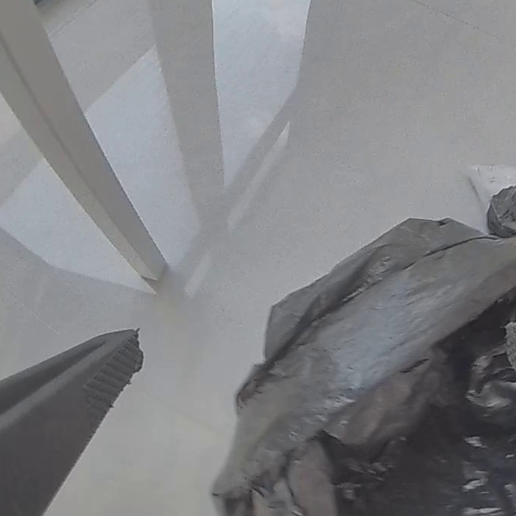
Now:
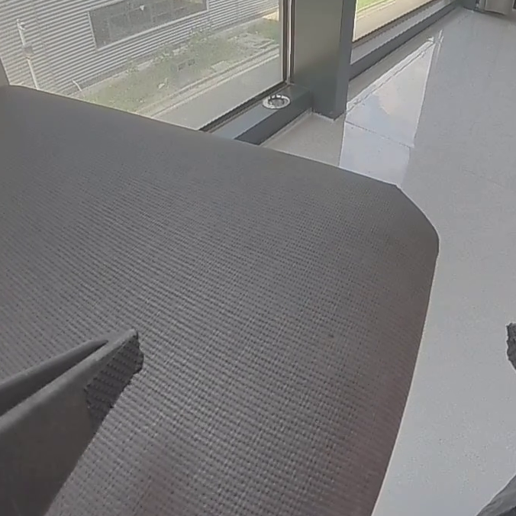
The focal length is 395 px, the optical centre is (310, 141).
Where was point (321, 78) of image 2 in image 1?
out of view
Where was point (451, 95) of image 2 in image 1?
out of view
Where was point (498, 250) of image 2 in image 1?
[373, 51]
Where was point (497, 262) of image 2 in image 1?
[370, 63]
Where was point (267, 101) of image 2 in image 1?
out of view
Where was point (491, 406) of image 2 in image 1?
[357, 216]
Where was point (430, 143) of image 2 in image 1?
out of view
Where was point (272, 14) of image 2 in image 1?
out of view
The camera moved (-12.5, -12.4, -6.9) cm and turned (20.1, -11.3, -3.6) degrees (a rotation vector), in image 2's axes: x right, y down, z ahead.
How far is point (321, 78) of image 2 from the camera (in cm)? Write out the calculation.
Match in image 1: out of view, so can't triangulate
Depth by eye ≈ 101.8 cm
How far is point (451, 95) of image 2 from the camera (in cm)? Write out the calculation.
Match in image 1: out of view, so can't triangulate
Depth by eye ≈ 121.3 cm
